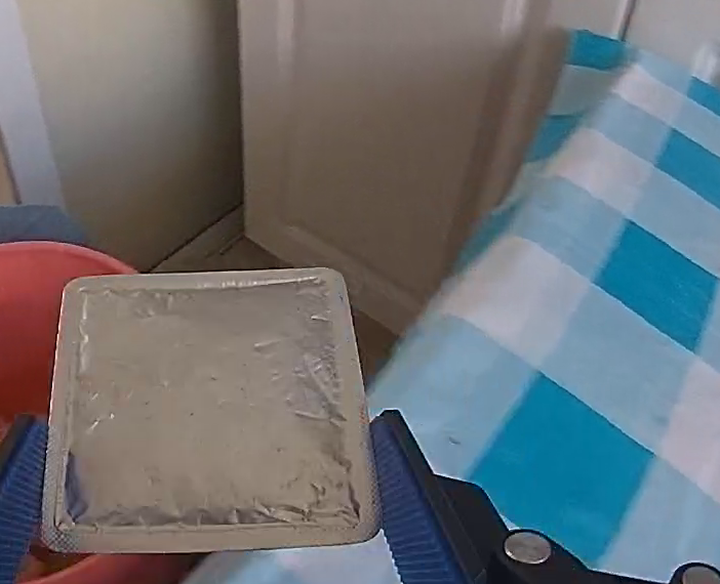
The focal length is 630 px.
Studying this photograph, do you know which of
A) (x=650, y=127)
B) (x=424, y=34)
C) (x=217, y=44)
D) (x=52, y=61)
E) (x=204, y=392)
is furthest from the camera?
(x=217, y=44)

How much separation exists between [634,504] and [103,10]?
25.97 inches

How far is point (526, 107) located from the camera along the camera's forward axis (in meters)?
0.519

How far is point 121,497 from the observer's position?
0.104 m

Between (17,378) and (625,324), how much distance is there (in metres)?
0.385

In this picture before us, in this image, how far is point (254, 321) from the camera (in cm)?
13.0

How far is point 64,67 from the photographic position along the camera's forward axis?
0.591m

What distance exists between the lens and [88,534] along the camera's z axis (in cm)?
9.9

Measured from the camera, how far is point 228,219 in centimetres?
99.2

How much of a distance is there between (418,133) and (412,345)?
1.367 feet

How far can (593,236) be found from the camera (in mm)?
274

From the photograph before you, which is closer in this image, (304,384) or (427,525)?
(427,525)

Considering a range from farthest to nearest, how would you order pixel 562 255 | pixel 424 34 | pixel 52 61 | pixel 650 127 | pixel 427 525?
1. pixel 52 61
2. pixel 424 34
3. pixel 650 127
4. pixel 562 255
5. pixel 427 525

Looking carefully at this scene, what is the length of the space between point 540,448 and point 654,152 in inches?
8.24

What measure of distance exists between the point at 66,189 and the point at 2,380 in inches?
14.48

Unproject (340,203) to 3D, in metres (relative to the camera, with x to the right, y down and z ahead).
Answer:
(-0.023, -0.105, 0.750)

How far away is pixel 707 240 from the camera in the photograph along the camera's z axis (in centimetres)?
28.7

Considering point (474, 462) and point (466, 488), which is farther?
point (474, 462)

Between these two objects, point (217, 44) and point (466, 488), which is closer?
point (466, 488)

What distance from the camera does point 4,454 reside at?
0.090m

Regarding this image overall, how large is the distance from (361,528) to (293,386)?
31 millimetres

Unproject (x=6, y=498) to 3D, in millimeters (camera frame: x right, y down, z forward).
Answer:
(-54, 34, 84)

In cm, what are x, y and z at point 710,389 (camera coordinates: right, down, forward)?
(14.6, 4.0, 22.9)
